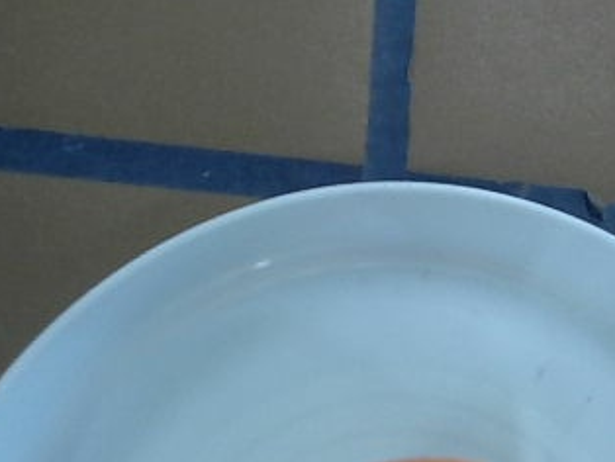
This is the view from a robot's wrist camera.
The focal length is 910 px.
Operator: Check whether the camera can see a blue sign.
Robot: no
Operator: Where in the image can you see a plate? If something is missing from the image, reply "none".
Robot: (373, 316)
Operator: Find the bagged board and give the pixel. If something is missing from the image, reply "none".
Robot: none
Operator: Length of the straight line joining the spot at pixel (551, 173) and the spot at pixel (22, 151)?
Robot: 4.7 inches
